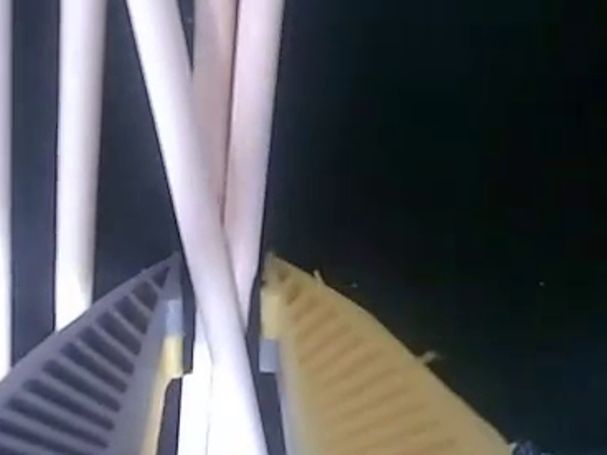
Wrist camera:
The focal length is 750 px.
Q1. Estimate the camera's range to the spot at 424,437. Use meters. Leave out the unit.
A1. 0.095

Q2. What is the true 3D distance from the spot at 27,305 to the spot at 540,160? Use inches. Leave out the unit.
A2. 3.6

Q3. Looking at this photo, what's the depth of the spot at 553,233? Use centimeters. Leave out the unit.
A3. 13.0

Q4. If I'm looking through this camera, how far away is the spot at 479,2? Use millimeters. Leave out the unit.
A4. 111

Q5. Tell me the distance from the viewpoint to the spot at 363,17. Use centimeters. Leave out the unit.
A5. 11.2

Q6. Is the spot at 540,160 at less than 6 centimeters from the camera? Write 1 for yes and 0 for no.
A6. 0

